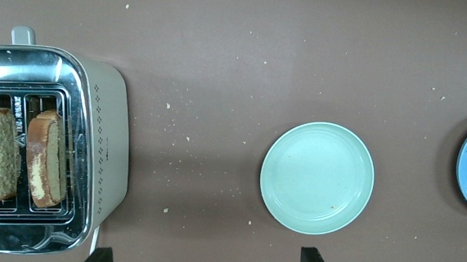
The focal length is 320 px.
[request] When the toaster seen at (x=28, y=77) is dragged toward the photo's centre, which side of it trails, left or right?
[reply] Left.
[request] Tapping the toaster seen at (x=28, y=77) on its left edge sends it which way, toward the centre or away from the centre of the image?
[reply] Toward the centre.
[request] Taking x to grow rightward, would the offset dx = x_centre - x_object for the plate seen at (x=317, y=173) be negative or positive?
[reply] Negative.
